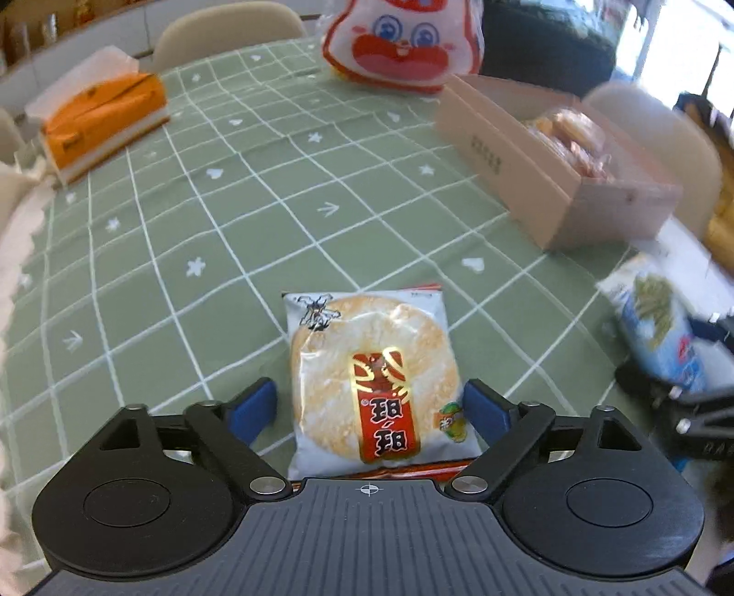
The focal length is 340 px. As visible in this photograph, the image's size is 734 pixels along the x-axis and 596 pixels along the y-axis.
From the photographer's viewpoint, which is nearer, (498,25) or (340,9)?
(340,9)

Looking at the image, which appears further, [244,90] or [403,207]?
[244,90]

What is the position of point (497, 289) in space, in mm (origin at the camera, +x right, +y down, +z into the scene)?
(82, -9, 208)

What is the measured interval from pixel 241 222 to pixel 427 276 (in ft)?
0.44

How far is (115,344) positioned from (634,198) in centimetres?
38.8

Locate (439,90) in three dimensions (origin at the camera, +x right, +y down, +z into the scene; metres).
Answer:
(0.096, -0.283, 0.387)

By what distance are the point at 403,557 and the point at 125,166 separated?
0.39m

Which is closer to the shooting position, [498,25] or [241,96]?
[241,96]

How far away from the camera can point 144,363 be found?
6.28 inches

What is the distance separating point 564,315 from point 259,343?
7.39 inches

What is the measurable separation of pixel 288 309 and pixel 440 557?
137 millimetres

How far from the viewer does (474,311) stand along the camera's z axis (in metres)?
0.20

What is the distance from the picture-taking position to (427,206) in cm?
25.0

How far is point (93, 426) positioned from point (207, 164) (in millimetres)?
235

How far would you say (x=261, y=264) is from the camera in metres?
0.20

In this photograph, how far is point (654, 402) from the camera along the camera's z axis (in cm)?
14.0

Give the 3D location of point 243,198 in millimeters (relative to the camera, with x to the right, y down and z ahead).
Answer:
(-94, -80, 241)

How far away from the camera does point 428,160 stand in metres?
0.29

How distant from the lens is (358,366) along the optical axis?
140 millimetres

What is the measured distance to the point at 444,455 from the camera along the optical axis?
0.13 m

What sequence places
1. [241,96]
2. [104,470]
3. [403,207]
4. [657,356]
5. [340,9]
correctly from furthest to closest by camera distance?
[241,96] > [340,9] > [403,207] > [657,356] > [104,470]

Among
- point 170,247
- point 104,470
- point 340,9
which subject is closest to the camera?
point 104,470

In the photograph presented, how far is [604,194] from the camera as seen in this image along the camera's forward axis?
0.641 feet
